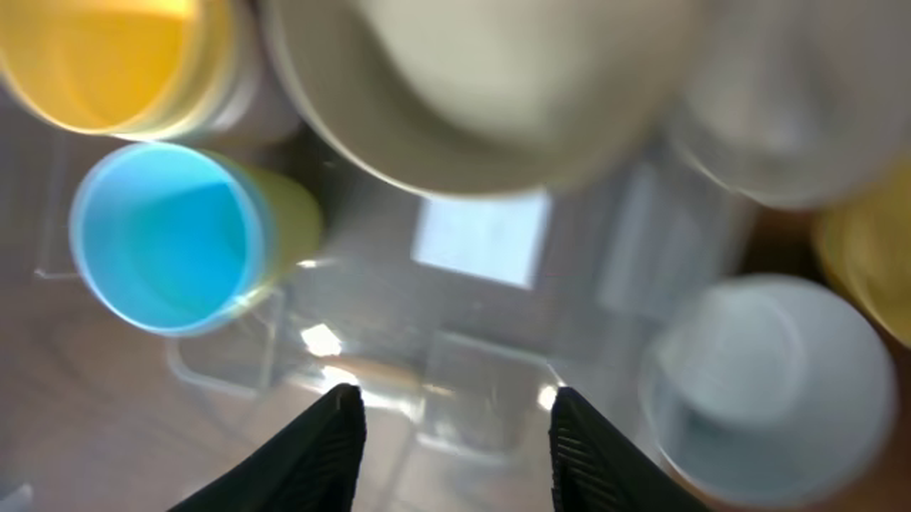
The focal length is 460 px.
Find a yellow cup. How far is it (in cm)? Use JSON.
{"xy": [103, 64], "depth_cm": 17.7}
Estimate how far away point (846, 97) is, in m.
0.258
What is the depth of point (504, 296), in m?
0.285
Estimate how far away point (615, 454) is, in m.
0.067
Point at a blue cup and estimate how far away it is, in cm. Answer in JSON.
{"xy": [172, 246], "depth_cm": 22.5}
